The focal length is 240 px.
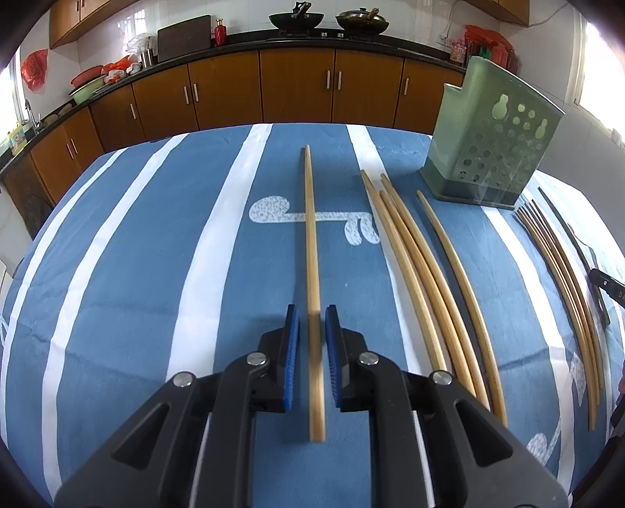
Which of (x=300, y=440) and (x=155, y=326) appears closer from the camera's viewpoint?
(x=300, y=440)

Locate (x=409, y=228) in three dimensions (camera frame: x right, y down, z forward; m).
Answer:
(0.075, -0.020, 0.175)

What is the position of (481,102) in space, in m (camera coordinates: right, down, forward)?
(0.133, -0.119, 0.123)

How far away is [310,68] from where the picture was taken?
0.946 metres

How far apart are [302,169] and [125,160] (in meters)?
0.276

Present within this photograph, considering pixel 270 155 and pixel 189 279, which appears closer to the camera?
pixel 189 279

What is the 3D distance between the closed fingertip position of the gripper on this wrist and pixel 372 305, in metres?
0.037

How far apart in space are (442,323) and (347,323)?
0.059 metres

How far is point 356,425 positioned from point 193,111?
145.8 cm

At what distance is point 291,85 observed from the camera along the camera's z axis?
101.5cm

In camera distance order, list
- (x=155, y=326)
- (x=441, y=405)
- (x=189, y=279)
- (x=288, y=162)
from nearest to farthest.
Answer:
1. (x=441, y=405)
2. (x=155, y=326)
3. (x=189, y=279)
4. (x=288, y=162)

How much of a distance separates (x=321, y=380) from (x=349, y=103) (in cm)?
136.5

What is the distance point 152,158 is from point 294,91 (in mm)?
1083

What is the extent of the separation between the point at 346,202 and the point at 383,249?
0.178 feet

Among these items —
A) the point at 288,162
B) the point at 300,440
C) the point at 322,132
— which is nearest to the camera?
the point at 300,440

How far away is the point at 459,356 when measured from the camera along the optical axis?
0.108 meters

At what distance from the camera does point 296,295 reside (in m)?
0.140

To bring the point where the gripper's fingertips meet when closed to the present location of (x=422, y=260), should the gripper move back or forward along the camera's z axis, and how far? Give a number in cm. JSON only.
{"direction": "forward", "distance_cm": 2.2}

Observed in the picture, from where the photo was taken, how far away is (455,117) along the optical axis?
15.4 centimetres

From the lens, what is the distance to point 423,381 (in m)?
0.070

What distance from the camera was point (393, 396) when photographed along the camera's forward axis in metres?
0.059

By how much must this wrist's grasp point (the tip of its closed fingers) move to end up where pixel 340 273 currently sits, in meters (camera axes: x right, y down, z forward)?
(0.018, -0.023, 0.020)

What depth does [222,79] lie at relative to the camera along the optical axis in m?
0.929

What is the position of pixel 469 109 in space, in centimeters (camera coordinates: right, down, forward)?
(12.6, -11.6, 13.3)

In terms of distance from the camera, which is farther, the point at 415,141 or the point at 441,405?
the point at 415,141

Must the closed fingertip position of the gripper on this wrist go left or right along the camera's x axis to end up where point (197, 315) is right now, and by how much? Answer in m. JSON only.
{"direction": "left", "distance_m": 0.068}

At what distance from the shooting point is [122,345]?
0.109m
